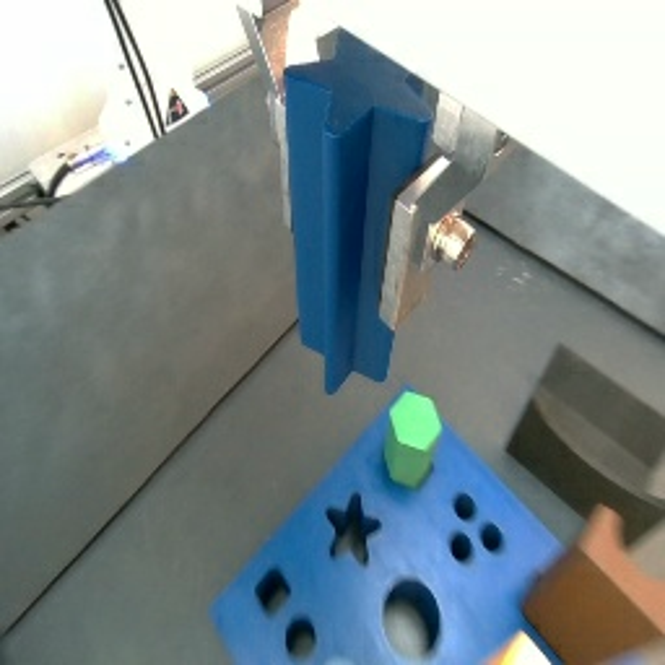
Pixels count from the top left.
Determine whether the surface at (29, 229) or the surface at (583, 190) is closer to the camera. The surface at (29, 229)
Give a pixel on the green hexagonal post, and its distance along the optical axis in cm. (409, 440), 31.2 cm
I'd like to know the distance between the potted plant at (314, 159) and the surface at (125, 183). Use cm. I'd need a view that shows the potted plant, and this one doesn't.
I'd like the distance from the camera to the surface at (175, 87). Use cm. 53.0 cm
